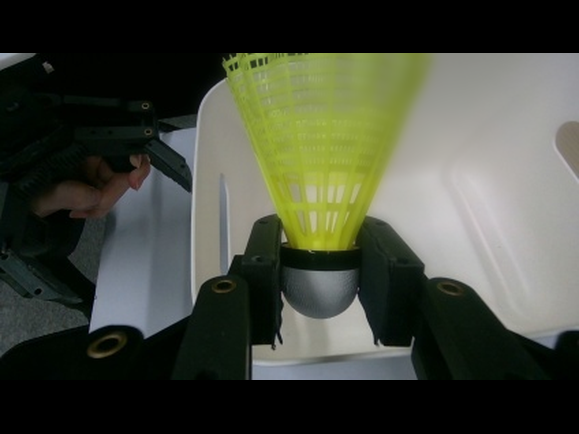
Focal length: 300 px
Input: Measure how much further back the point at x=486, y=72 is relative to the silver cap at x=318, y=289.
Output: Something like 138 mm.
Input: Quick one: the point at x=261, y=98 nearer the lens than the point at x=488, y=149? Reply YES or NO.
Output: YES
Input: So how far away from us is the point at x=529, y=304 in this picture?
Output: Maybe 244 mm.
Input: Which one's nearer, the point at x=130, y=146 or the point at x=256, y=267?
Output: That would be the point at x=256, y=267.
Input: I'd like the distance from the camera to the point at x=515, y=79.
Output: The depth is 227 mm.
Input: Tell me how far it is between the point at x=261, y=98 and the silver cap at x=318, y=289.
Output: I'd say 56 mm.
